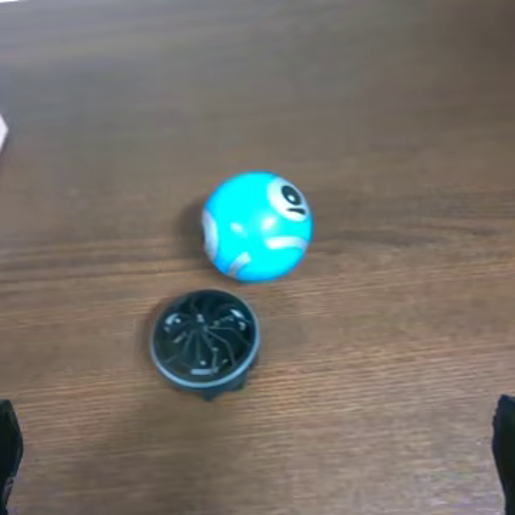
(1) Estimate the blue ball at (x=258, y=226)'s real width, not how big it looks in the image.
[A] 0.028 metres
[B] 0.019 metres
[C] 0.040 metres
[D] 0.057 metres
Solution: D
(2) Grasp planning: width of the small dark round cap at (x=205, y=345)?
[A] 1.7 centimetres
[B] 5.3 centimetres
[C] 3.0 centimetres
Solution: B
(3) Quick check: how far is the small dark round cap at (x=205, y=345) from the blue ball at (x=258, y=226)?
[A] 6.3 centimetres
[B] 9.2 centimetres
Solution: A
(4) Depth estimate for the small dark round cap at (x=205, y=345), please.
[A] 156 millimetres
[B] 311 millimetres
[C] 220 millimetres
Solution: C
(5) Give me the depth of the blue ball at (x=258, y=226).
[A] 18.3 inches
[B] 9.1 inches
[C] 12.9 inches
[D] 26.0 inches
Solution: B
